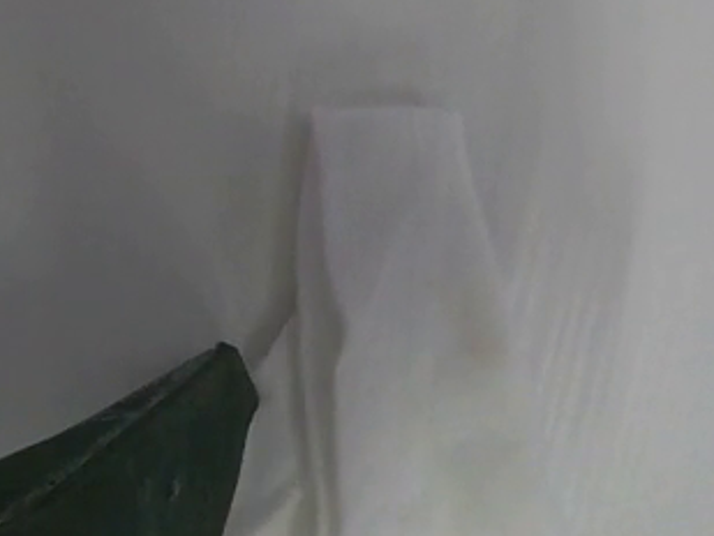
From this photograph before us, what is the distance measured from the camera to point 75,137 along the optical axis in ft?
0.455

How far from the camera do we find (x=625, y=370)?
0.638 ft

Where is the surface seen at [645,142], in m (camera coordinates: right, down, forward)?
(0.055, -0.024, 0.183)

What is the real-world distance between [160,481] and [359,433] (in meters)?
0.058

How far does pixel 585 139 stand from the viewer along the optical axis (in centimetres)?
17.6

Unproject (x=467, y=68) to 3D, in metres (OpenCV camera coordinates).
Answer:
(0.018, -0.033, 0.162)

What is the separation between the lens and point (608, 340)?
190 millimetres

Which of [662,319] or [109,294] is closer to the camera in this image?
[109,294]

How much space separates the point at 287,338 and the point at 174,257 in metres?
0.023

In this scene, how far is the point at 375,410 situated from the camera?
0.170m

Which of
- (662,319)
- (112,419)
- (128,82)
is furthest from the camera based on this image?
(662,319)

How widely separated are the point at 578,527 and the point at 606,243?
0.194 feet

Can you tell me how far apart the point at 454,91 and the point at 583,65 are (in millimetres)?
27

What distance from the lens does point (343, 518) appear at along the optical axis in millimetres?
172

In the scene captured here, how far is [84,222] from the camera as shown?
0.465 ft

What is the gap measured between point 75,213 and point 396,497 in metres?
0.074

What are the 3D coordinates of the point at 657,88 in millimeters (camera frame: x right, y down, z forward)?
(56, -34, 181)

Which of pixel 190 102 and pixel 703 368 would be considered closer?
pixel 190 102

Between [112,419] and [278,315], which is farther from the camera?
[278,315]

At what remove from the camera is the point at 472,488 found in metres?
0.184

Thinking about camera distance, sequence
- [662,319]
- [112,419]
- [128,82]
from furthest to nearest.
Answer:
[662,319] → [128,82] → [112,419]

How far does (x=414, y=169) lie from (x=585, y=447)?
0.231 feet

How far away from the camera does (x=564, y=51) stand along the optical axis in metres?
0.169
